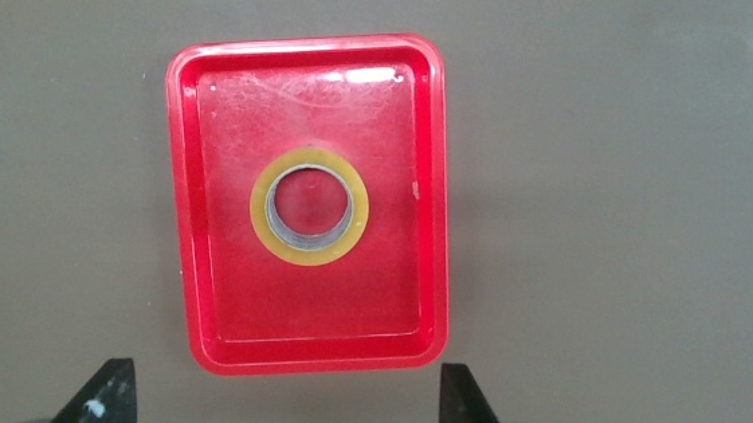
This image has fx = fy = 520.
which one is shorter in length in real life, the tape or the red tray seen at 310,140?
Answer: the tape
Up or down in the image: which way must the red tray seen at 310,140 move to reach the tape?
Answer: down
